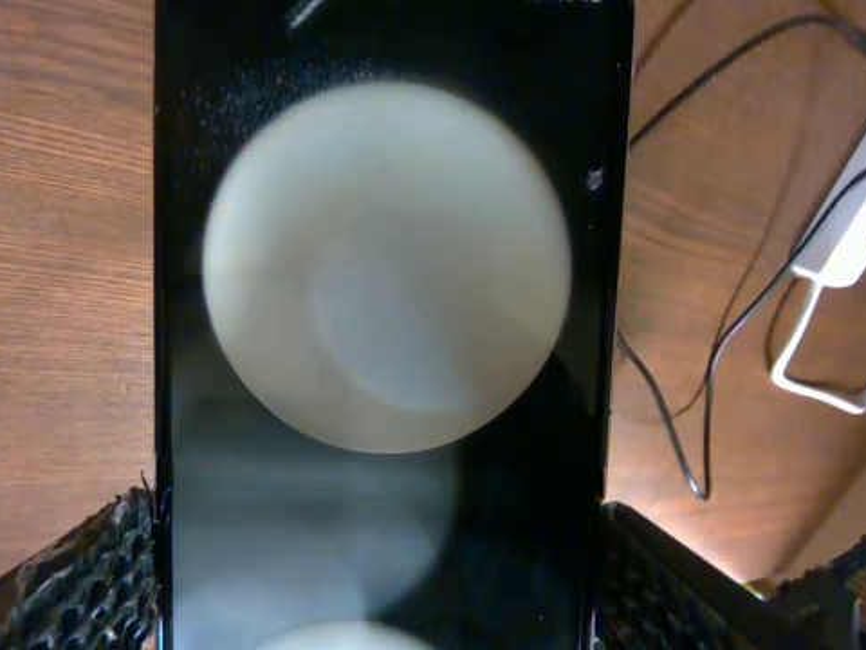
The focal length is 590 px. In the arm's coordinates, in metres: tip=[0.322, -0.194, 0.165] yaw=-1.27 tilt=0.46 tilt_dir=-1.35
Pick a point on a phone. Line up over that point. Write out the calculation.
Phone: pixel (399, 538)
Where the gripper would land: (376, 526)
Gap right in the image ≈ 0.003 m
Gap up in the image ≈ -0.003 m
Image right, in the arm's axes = (cos(yaw), sin(yaw)) = (cos(-1.27), sin(-1.27)) = (0.296, -0.955)
Image up, in the arm's axes = (-sin(yaw), cos(yaw)) = (0.955, 0.296)
Move = gap right · image right + gap up · image up = 0.003 · (0.296, -0.955) + (-0.003) · (0.955, 0.296) = (-0.002, -0.004) m
New position = tip + move = (0.322, -0.194) + (-0.002, -0.004) = (0.320, -0.198) m
Length of the move = √((-0.002)² + (-0.004)²) = 0.004 m
Lined up already (within 0.02 m)? 0.004 < 0.02, so yes
